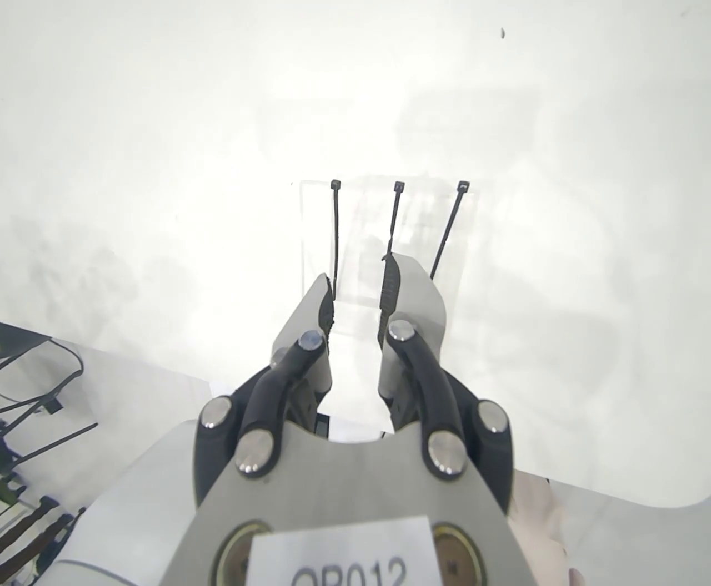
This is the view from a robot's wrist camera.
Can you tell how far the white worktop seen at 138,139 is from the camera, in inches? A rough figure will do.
Depth: 8in.
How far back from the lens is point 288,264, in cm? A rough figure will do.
I'd say 20cm.
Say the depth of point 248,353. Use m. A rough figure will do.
Point 248,353 sits about 0.25m away.
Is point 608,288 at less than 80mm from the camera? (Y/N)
N
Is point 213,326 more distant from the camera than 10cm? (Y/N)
Y
